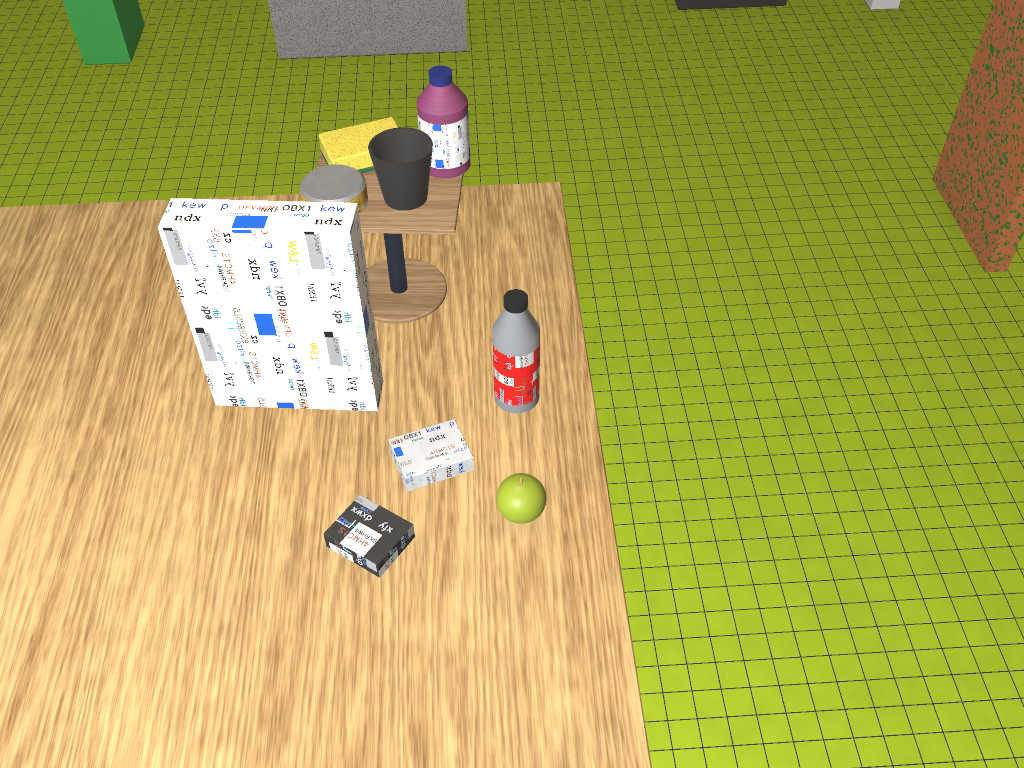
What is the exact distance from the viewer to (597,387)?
7.410 feet

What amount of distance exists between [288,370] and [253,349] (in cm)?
5.3

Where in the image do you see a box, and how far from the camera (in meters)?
(431,455), 1.297 meters

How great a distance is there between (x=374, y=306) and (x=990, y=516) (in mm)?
1286

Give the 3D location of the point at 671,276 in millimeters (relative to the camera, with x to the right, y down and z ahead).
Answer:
(383, -258, 2503)

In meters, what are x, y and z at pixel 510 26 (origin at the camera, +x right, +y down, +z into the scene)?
(-0.005, -1.142, 3.334)

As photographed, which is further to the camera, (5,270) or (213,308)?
(5,270)

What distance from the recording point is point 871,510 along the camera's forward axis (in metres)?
2.029

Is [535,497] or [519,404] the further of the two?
[519,404]

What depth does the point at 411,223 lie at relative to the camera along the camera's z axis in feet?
4.392

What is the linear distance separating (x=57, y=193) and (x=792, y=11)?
231.0 cm

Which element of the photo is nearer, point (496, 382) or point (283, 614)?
point (283, 614)

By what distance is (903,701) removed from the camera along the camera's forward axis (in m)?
1.760

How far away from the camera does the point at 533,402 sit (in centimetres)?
137.8

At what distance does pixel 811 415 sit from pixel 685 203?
753 mm

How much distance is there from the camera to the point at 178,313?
1.518 meters

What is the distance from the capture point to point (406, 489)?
1.291m

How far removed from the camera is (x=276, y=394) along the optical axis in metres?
1.370
